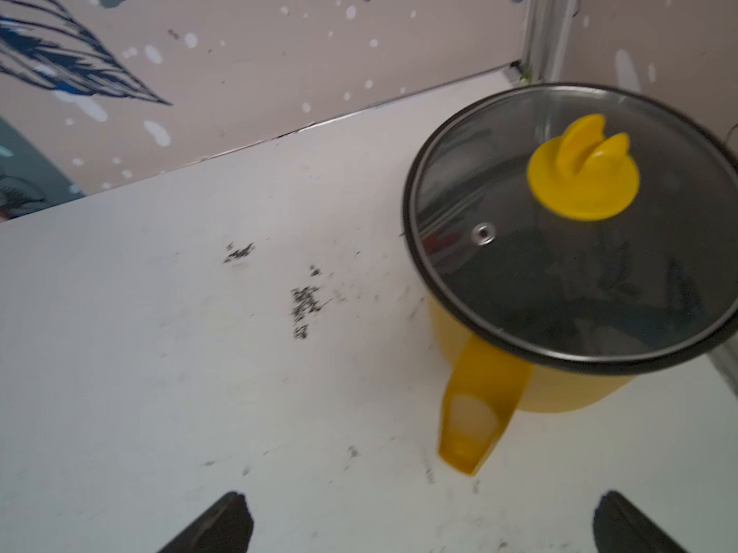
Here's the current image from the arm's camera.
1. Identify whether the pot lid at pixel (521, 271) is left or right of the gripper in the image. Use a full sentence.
In the photo, the pot lid at pixel (521, 271) is found to the right of the gripper.
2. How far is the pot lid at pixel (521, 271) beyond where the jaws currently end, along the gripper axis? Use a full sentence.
For the fingertips to be even with the pot lid at pixel (521, 271), the arm must advance 8.5 cm.
